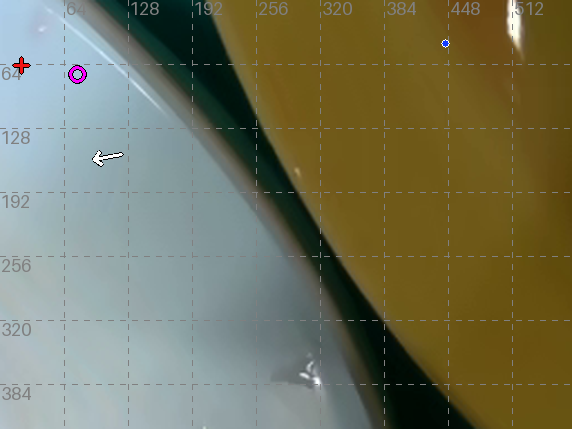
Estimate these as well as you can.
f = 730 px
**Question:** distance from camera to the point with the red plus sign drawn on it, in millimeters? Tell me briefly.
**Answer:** Roughly 90 mm.

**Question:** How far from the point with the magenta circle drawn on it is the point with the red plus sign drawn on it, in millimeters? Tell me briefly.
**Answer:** roughly 7 mm

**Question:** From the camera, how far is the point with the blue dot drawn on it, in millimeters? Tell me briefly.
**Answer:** Approximately 69 mm.

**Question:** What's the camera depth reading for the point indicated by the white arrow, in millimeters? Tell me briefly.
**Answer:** 91 mm, roughly.

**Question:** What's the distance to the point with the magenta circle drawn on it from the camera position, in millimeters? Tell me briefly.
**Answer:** About 87 mm from the camera.

